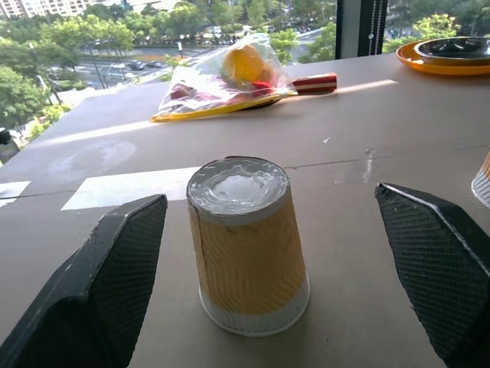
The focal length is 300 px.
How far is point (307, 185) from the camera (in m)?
0.296
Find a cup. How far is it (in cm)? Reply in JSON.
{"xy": [246, 245], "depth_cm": 14.9}
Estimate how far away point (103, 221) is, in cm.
7.4
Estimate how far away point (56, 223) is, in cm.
29.7
